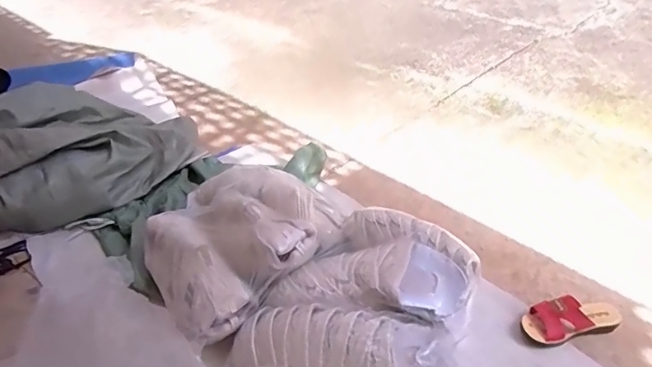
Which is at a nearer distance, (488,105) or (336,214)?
(336,214)

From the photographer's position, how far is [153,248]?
1015mm

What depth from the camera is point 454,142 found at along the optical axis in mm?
1701

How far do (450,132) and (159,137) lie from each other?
3.443 ft

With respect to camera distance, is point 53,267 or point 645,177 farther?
point 645,177

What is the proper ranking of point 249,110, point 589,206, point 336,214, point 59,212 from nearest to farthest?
point 336,214, point 59,212, point 589,206, point 249,110

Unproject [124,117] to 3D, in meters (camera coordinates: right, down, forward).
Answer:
(-0.678, -0.223, 1.541)

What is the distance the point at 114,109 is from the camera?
1.516m

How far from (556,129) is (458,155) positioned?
43.8cm

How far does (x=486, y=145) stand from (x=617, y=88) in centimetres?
90.2

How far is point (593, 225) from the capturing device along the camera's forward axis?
57.41 inches

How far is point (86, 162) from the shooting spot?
1.270 meters

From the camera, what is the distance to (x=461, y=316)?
0.907 metres

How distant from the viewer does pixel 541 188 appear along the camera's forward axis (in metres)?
1.536

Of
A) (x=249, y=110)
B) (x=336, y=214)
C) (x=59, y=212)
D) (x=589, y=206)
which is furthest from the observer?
(x=249, y=110)

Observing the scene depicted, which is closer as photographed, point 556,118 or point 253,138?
point 253,138

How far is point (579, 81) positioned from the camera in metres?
2.134

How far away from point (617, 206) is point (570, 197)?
0.455 feet

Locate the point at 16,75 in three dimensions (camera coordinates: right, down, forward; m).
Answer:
(-1.202, -0.420, 1.776)

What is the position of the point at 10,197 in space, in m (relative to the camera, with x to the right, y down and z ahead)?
(-0.834, 0.038, 1.210)

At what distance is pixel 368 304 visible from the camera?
904 millimetres

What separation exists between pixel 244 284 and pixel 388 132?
3.304 feet

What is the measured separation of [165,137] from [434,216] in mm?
905
